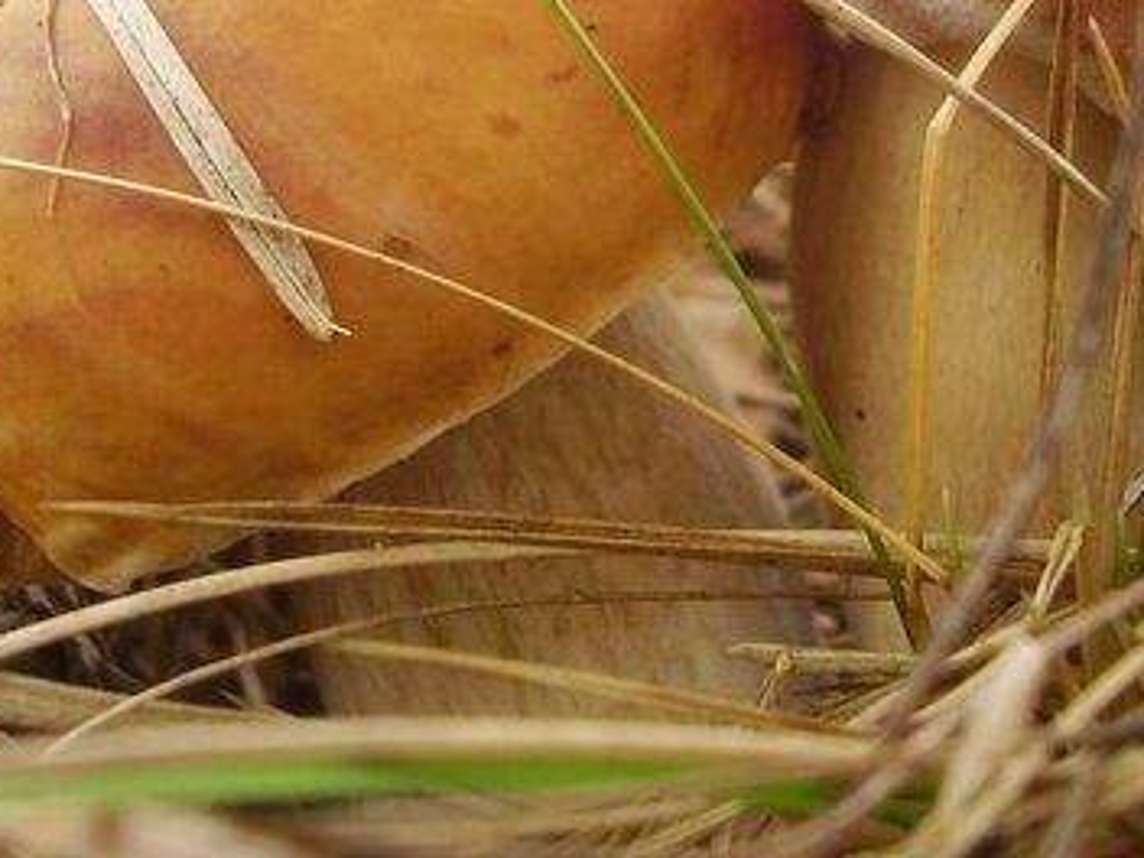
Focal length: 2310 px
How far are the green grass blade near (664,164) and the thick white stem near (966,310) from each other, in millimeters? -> 36 millimetres
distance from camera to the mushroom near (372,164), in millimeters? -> 177 millimetres
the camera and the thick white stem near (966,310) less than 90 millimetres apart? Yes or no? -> no
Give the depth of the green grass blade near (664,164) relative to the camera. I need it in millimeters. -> 176 millimetres
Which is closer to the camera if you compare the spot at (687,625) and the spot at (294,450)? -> the spot at (294,450)
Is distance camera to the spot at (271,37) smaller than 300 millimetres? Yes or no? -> yes
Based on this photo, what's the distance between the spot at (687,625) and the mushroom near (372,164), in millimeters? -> 58 millimetres
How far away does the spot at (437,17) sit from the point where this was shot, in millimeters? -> 179 millimetres
